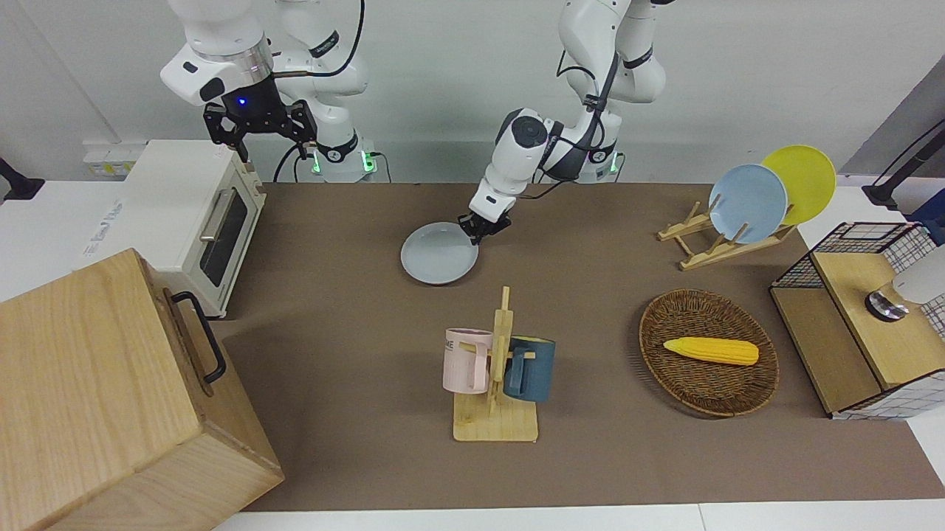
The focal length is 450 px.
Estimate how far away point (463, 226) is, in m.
1.00
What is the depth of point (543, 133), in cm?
81.9
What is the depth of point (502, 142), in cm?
82.9
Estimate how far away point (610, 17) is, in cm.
81.1
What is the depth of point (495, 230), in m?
1.06
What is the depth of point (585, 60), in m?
0.85
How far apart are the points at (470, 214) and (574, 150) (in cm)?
26.3
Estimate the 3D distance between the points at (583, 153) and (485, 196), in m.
0.21
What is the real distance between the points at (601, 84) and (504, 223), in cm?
35.4
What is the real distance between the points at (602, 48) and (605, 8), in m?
0.06
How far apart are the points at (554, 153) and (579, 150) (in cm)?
4.8
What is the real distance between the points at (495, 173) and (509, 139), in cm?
8.2
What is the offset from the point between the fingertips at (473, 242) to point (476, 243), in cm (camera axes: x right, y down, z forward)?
0.7, 0.4, -1.1
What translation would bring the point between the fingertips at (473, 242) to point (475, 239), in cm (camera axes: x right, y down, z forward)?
0.3, -0.6, -2.8
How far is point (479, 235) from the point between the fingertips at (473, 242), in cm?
3.7
